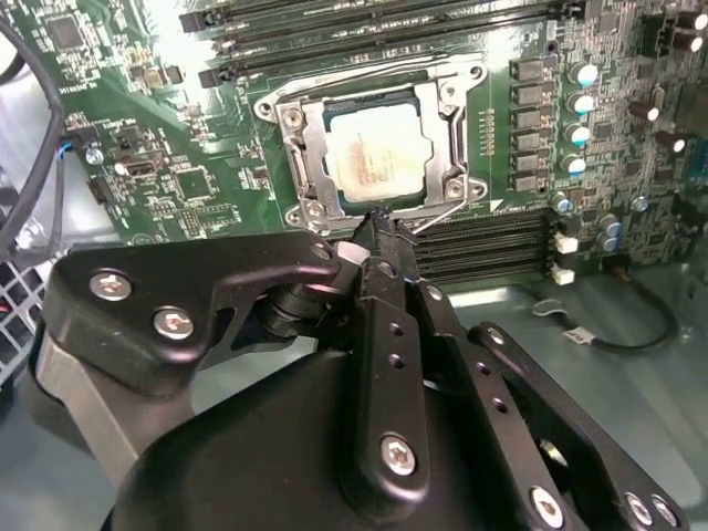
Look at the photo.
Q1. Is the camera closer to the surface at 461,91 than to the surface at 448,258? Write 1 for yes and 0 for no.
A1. 1

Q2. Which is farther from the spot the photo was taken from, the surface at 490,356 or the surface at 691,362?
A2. the surface at 691,362

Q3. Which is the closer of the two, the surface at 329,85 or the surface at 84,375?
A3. the surface at 84,375

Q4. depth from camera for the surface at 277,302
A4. 10.6 cm

